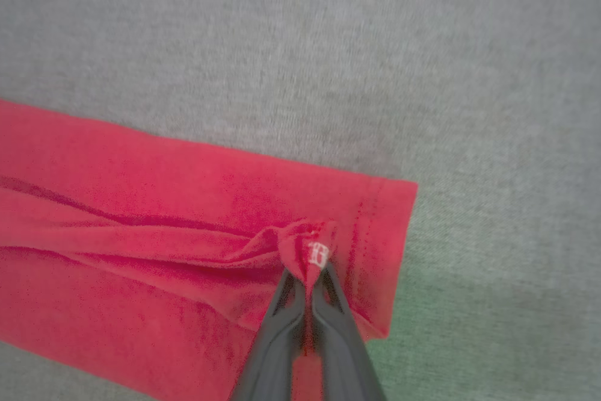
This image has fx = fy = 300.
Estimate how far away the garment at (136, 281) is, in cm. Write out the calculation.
Real span: about 11.5 cm
Endpoints: (116, 381), (166, 138)
Span in the image = sqrt((166 - 116)^2 + (381 - 138)^2) = 248 px
Distance = focal length * real span / span in the image = 300 * 11.5 / 248 = 13.9 cm
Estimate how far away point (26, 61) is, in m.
0.160
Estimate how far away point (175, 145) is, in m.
0.138
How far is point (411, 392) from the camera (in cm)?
12.3
